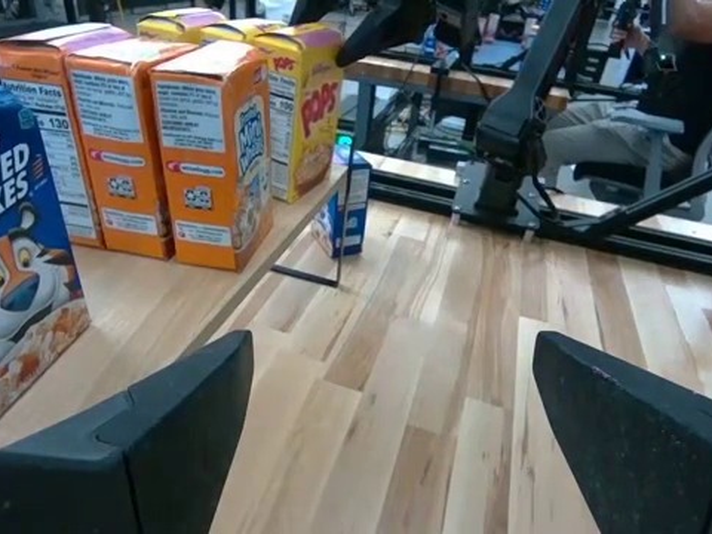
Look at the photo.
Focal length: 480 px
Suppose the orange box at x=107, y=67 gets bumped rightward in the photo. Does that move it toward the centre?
yes
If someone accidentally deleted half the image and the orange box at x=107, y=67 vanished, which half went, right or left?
left
